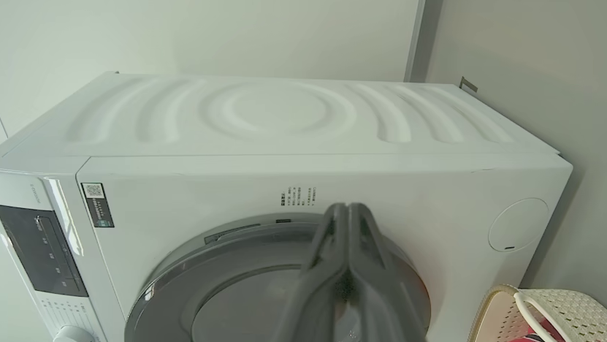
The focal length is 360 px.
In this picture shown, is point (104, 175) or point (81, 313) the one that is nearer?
point (104, 175)

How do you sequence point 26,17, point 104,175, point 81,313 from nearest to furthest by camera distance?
point 104,175
point 81,313
point 26,17

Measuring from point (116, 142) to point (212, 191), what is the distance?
0.136 meters

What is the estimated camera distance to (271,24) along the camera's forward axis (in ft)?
2.983

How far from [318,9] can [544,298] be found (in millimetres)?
792

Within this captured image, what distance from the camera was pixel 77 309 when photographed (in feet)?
1.521

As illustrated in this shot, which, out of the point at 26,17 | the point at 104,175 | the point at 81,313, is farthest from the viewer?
the point at 26,17

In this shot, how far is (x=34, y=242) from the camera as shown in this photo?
407mm

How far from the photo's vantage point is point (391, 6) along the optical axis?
0.921m

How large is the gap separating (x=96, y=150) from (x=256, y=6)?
2.030 ft

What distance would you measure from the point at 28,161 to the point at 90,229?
91 millimetres

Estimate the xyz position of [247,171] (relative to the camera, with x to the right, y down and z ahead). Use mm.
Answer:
(-60, 1, 394)

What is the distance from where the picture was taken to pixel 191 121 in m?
0.481

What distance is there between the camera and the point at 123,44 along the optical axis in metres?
0.889

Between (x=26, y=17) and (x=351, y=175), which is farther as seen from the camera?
(x=26, y=17)

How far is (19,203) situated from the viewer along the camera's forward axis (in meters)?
0.381

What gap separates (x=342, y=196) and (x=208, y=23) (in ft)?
2.201

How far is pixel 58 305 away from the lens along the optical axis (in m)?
0.461

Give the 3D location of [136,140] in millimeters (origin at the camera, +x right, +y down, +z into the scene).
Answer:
(-195, -35, 435)

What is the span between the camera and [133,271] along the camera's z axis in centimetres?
43.0

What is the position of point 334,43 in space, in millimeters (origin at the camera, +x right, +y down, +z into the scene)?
(79, -335, 948)

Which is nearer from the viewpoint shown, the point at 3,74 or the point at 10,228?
the point at 10,228

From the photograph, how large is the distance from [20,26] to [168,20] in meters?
0.324
